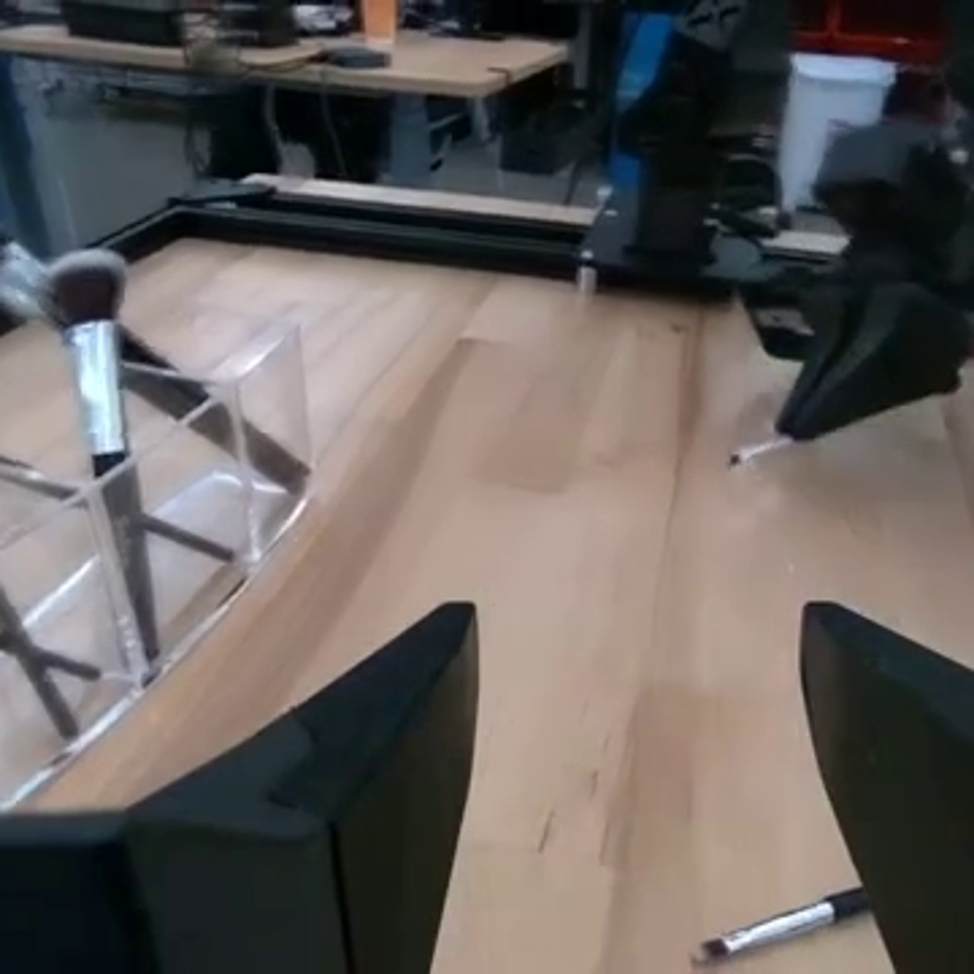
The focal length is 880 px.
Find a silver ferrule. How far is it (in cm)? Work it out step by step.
Position in the image: (90, 336)
Endpoints: (91, 322), (101, 452)
Apparent size = √((101 − 91)² + (452 − 322)²) = 130 px
Actual size ≈ 4.4 cm
Distance = focal length × actual size ÷ apparent size = 880 × 4.4 ÷ 130 = 29.8 cm
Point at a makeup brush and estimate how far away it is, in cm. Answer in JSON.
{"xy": [85, 274], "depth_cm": 29.1}
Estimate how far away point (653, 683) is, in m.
0.300
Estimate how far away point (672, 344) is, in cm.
53.5
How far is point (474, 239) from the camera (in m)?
0.631
